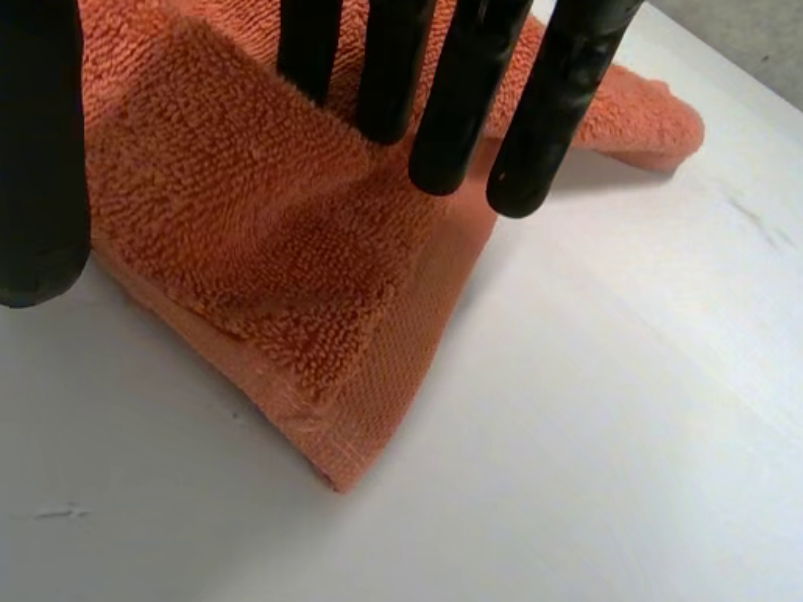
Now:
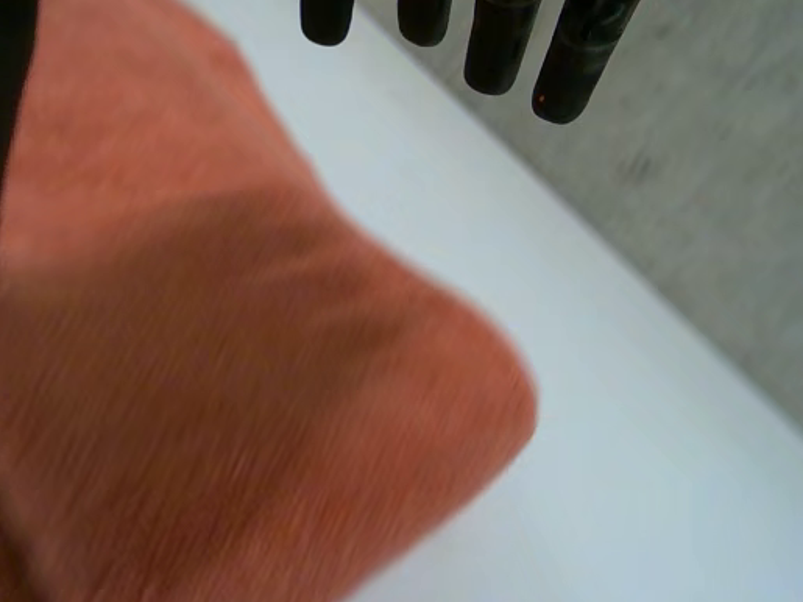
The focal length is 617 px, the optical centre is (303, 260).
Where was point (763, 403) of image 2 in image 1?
[780, 100]
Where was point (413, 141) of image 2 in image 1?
out of view
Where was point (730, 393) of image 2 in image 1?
[745, 86]
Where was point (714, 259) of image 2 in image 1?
out of view
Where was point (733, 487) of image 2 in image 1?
[740, 126]
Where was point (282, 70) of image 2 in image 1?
out of view
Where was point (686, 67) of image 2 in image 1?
out of view
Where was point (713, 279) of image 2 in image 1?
out of view
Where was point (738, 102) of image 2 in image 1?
out of view
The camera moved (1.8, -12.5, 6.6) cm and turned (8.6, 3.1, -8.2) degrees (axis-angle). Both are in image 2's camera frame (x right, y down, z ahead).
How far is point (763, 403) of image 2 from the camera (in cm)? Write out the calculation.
Same point in image 1: (780, 100)
Lens distortion: small
Corrected for the turn = (780, 100) rotated by (-8.6, -3.1, 8.2) degrees = (731, 262)
Shift in y = 262 - 403 = -141 px
Pixels from centre = 262 - 260 = 2 px
Depth = (focal length · move down - pixels from centre · move ahead) / shift = (617 · (-12.5) - 2 · 6.6) / (-141) = (-7712.5 - 13.2) / (-141) = -7725.7 / (-141) = 54.8 cm
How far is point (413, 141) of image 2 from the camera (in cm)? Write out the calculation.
Same point in image 1: out of view, so can't triangulate
Depth by eye ≈ 48.1 cm
